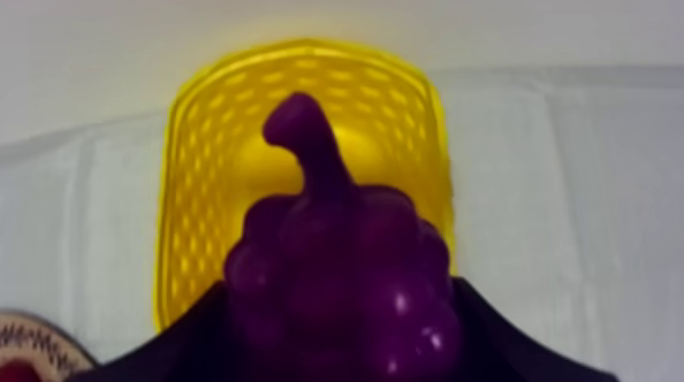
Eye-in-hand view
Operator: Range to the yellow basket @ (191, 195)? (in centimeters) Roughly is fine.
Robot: 29 cm.
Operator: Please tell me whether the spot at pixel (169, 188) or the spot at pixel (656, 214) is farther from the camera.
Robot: The spot at pixel (656, 214).
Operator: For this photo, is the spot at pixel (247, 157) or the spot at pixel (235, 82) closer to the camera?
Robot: The spot at pixel (235, 82).
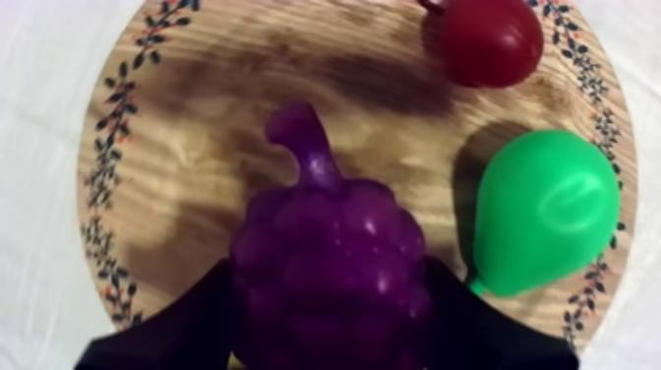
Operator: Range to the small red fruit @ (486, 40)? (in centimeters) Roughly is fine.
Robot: 14 cm.
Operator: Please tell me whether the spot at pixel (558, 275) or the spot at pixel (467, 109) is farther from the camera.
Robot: The spot at pixel (467, 109).
